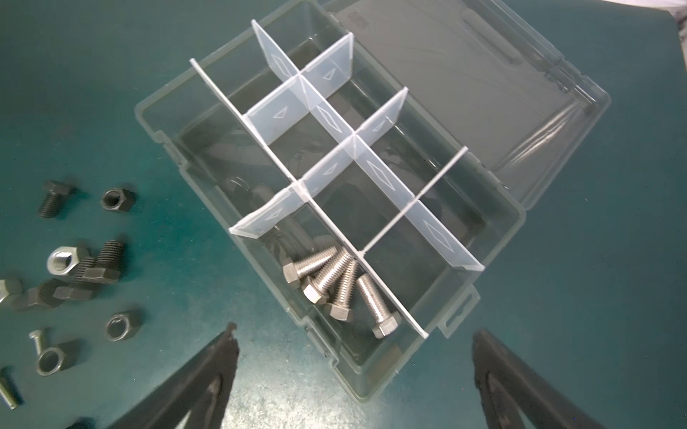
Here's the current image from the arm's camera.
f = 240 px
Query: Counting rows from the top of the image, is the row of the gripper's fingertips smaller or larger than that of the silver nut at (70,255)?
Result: larger
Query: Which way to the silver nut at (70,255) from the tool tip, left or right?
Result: left
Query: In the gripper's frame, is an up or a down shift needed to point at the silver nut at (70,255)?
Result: down
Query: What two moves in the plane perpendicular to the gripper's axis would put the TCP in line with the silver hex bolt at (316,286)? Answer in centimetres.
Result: left: 3.0, down: 6.8
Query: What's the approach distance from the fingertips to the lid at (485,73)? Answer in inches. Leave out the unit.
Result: 10.6
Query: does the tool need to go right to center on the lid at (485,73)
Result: yes
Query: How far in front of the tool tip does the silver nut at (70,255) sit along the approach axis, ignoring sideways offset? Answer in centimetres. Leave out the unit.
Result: 12.0
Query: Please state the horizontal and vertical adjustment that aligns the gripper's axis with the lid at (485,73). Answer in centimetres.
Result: right: 16.5, up: 9.2
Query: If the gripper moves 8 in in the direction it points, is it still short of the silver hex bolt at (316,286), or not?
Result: no
